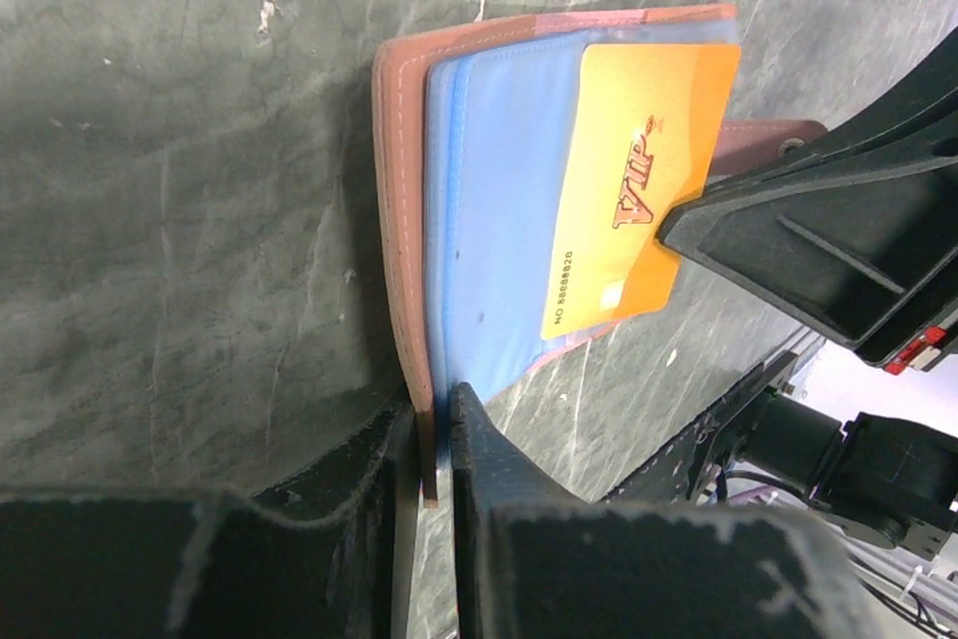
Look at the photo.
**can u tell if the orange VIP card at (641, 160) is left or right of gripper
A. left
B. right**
B.

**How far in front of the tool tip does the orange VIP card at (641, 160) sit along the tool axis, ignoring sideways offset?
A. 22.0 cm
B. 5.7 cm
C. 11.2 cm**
B.

